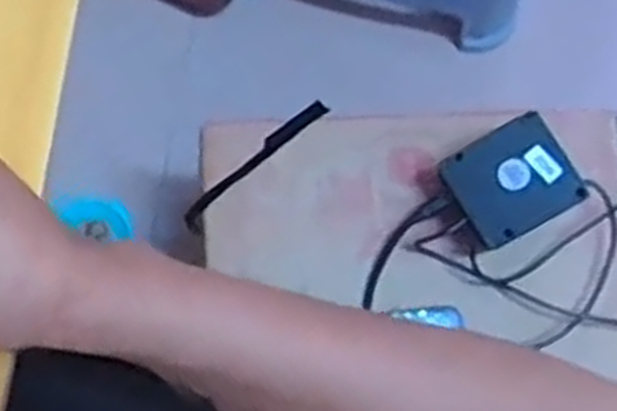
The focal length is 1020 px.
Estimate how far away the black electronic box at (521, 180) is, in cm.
70.6
